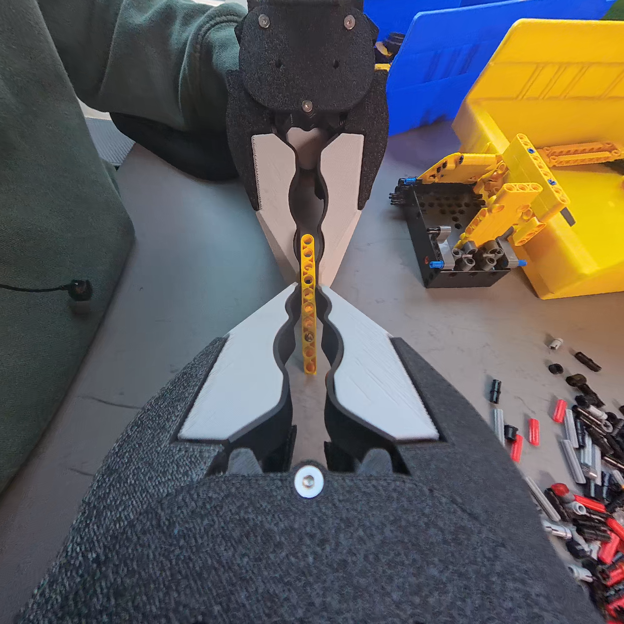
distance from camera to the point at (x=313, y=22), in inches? 5.3 in.
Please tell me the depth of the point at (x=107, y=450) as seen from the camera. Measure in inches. 6.0 in.
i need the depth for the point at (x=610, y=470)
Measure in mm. 165 mm.
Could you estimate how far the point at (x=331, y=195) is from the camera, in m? 0.157 m.
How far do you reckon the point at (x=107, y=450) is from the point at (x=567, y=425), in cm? 28.9 cm.
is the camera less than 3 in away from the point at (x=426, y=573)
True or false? True.
